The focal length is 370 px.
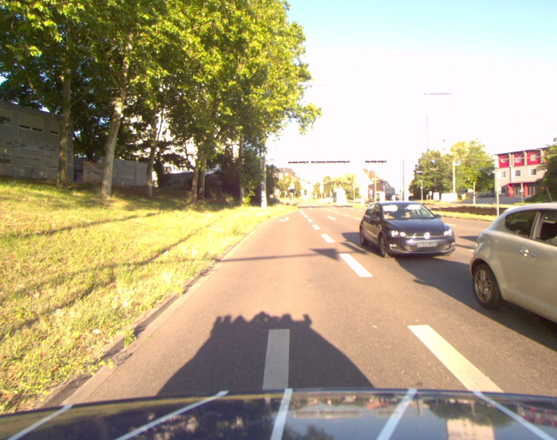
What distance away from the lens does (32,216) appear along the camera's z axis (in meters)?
12.1

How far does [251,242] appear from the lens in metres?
14.9

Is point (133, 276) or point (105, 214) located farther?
point (105, 214)

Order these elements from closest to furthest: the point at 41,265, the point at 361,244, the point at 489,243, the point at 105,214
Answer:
the point at 489,243
the point at 41,265
the point at 361,244
the point at 105,214

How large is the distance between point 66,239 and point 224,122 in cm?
1601

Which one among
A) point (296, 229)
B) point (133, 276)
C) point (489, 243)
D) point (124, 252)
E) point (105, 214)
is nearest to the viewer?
point (489, 243)

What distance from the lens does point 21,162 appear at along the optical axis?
2841 centimetres

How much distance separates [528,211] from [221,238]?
98.6 feet

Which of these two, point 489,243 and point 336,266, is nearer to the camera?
point 489,243

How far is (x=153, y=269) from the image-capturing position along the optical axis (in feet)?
27.0

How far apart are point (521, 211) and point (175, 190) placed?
36.4 metres

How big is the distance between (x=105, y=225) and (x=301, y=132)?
29426mm

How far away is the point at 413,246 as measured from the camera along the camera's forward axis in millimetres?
8571

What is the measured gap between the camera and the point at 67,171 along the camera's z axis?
88.8ft

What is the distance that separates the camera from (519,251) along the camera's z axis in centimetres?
419

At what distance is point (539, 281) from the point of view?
3696mm

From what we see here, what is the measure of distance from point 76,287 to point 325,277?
480cm

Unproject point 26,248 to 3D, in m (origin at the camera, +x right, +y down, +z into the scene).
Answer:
(-5.62, 0.63, 8.43)

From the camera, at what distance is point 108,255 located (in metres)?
9.20

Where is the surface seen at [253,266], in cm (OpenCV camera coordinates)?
(-63, 119, 961)

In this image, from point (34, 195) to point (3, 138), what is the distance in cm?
1631

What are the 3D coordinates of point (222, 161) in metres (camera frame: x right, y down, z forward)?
(-7.46, -7.99, 49.68)

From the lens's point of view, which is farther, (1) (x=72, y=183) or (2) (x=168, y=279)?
(1) (x=72, y=183)
